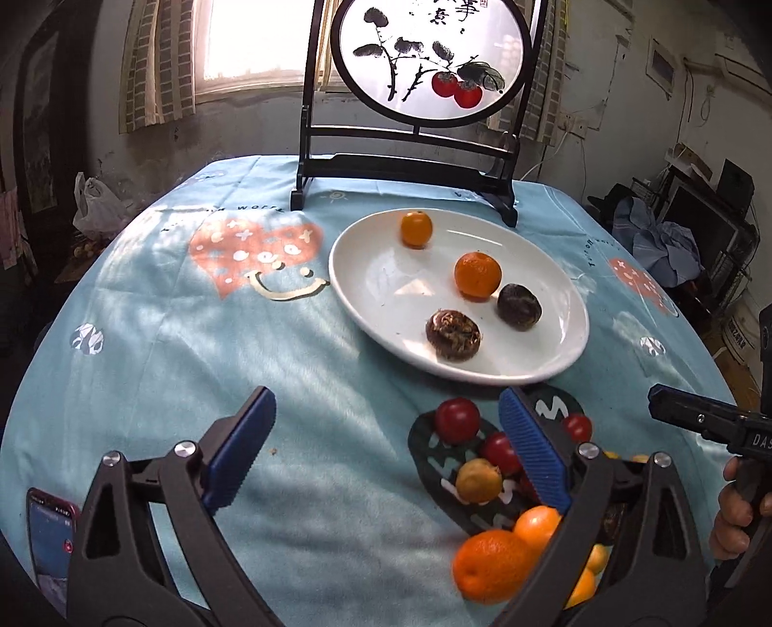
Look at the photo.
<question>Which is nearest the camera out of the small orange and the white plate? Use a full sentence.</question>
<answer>Between the small orange and the white plate, the one more in the foreground is the white plate.</answer>
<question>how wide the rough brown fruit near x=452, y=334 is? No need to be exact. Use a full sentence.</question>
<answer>A gripper closing on the rough brown fruit near x=452, y=334 needs an opening of about 4 centimetres.</answer>
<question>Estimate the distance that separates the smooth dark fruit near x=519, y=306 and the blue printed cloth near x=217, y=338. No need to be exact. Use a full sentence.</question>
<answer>The actual distance between the smooth dark fruit near x=519, y=306 and the blue printed cloth is close to 25 centimetres.</answer>
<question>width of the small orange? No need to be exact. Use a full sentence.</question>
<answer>The physical width of the small orange comes out to 4 centimetres.</answer>
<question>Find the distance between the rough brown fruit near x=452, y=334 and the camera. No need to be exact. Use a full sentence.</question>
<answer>From the lens, the rough brown fruit near x=452, y=334 is about 21 centimetres away.</answer>
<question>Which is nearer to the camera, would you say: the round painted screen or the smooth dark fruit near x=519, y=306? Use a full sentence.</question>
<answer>Of the round painted screen and the smooth dark fruit near x=519, y=306, the camera is closer to the smooth dark fruit.</answer>
